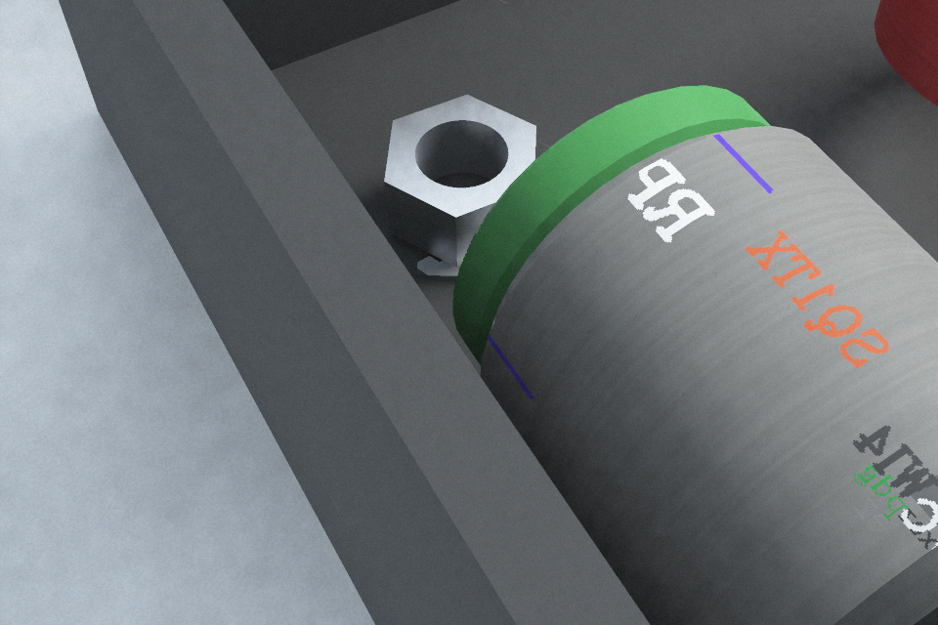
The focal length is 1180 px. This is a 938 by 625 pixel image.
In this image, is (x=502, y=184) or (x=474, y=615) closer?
(x=474, y=615)

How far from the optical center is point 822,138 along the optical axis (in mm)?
344

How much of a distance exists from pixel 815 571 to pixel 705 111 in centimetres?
9.5

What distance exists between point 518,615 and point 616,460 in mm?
74

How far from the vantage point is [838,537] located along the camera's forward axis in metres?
0.18

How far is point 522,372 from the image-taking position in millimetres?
226

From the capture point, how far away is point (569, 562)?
0.14m

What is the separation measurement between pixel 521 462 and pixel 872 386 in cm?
7.1

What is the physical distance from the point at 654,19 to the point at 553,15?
0.03m

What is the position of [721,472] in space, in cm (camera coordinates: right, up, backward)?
(4.1, -2.6, -19.3)

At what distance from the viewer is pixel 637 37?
0.37 metres

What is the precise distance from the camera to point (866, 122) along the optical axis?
1.141 feet

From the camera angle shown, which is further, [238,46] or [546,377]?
[546,377]

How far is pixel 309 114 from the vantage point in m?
0.35

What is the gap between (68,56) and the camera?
1.221ft

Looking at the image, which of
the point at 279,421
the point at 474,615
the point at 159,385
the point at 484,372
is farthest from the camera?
the point at 159,385

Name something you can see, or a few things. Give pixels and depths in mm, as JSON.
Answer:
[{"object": "nut", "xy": [445, 152], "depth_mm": 326}]

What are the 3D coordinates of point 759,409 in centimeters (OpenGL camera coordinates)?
(4.7, -1.6, -19.2)
